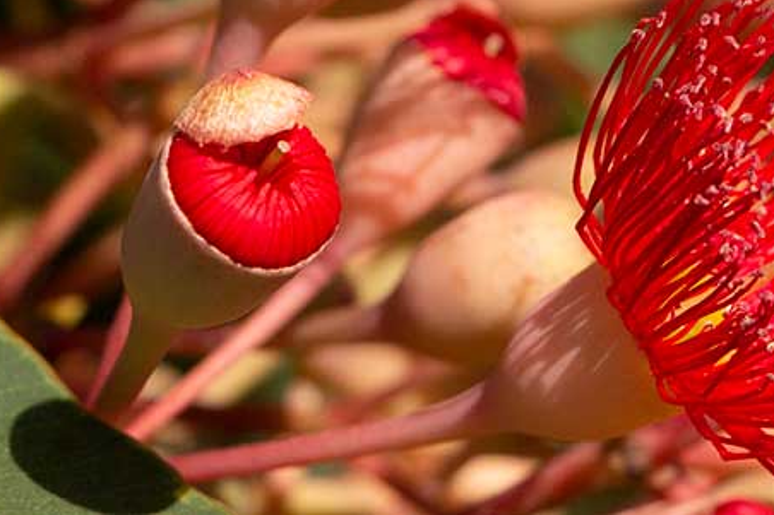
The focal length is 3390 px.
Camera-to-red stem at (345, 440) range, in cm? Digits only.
22.8
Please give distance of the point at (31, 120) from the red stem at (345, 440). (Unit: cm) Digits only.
7.6
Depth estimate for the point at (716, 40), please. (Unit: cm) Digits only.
23.0
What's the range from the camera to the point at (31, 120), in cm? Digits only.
29.4
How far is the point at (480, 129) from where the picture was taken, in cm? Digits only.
24.6
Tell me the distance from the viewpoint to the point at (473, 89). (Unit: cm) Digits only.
24.4
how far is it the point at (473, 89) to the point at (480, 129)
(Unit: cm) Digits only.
0.3
